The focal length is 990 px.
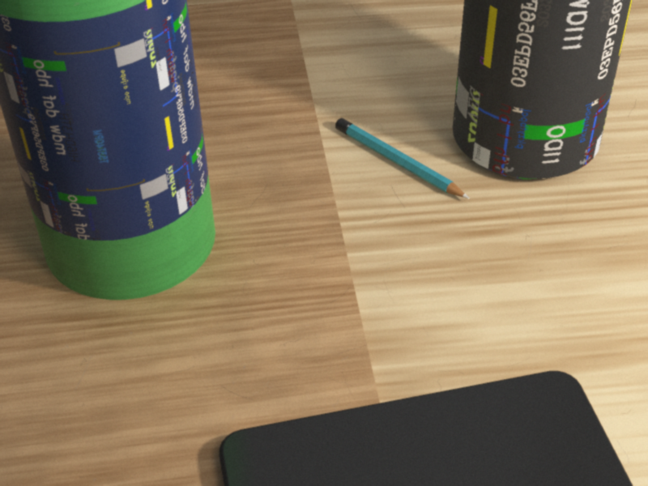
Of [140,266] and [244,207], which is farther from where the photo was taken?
[244,207]

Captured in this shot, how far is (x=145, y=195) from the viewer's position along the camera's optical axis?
44.6cm

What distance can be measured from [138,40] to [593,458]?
250mm

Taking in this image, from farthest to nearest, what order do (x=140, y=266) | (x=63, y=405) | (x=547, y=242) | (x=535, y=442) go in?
(x=547, y=242) → (x=140, y=266) → (x=63, y=405) → (x=535, y=442)

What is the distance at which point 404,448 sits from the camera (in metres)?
0.411

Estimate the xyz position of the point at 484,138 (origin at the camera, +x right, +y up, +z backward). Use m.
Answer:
(0.087, 0.056, -0.537)

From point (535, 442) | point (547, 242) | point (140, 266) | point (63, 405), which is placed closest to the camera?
point (535, 442)

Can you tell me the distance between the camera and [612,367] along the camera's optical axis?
1.486ft

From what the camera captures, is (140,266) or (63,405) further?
(140,266)

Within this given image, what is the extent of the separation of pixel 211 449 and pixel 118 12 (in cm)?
18.3

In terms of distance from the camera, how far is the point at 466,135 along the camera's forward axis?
54.8 centimetres

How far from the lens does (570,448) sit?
41.0cm

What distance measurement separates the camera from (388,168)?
558 millimetres

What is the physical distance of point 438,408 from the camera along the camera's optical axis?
425 millimetres

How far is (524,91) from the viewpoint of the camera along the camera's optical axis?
50.4cm

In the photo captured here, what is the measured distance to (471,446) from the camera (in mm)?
411

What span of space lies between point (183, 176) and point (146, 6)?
9.1 cm

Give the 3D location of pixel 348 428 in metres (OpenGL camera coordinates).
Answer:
(0.010, -0.078, -0.419)

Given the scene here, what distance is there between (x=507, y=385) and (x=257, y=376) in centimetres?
11.2

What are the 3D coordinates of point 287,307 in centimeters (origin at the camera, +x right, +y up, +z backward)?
(-1.8, -3.1, -48.0)

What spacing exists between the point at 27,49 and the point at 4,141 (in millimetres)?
203

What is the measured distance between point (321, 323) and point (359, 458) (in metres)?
0.083
